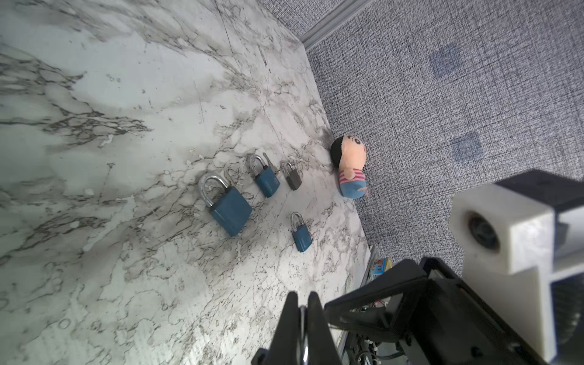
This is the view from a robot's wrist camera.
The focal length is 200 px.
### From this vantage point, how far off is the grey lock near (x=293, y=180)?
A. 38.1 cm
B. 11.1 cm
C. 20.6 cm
A

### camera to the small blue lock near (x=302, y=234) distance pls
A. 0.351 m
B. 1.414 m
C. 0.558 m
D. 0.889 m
A

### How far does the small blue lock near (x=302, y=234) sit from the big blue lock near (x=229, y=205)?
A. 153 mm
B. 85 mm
A

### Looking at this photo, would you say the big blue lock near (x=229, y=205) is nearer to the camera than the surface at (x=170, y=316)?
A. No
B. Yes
A

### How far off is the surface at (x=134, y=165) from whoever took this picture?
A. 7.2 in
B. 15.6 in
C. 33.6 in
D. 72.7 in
A

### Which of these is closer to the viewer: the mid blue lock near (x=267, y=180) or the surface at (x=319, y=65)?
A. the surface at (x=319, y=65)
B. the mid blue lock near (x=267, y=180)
B

